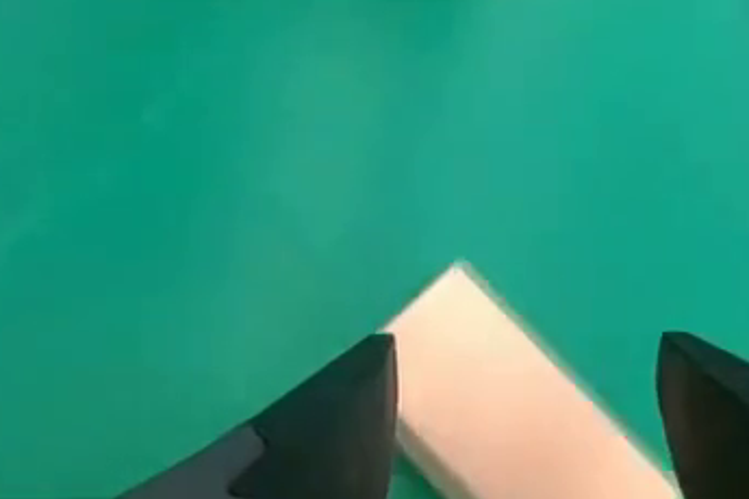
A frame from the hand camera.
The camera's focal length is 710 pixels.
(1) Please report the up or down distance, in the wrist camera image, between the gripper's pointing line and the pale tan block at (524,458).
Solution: The up/down move of the end effector in its own frame that lines it up with the pale tan block at (524,458) is 2.9 cm down.
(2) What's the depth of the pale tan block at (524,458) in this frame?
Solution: The range from the camera to the pale tan block at (524,458) is 13.2 cm.
